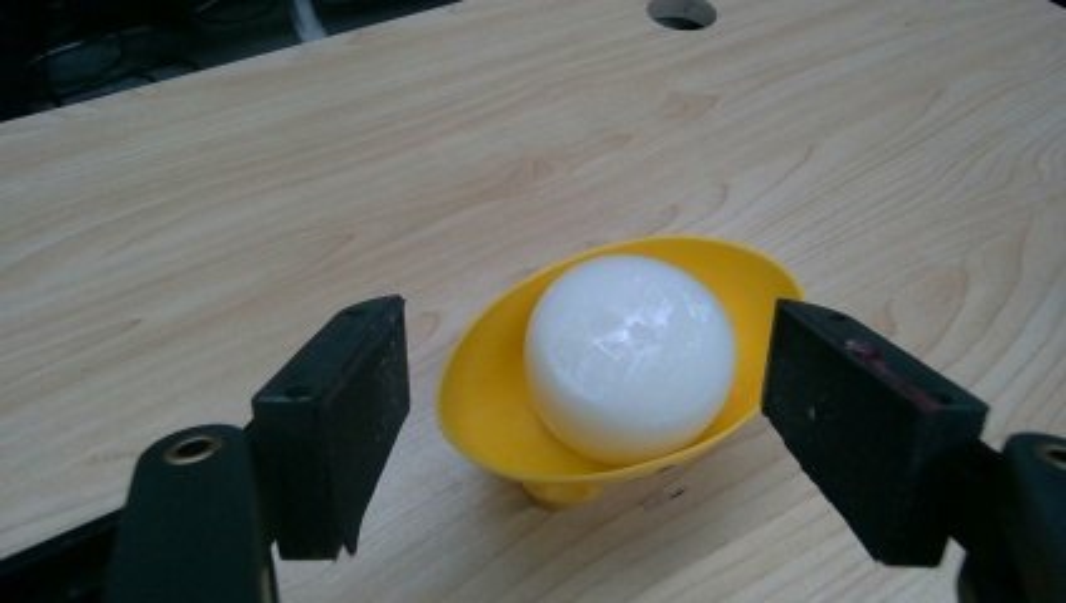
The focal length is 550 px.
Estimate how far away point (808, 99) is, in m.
0.33
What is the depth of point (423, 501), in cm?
19.8
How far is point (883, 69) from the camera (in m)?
0.35
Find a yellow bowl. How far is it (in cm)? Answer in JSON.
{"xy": [491, 403], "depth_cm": 17.9}
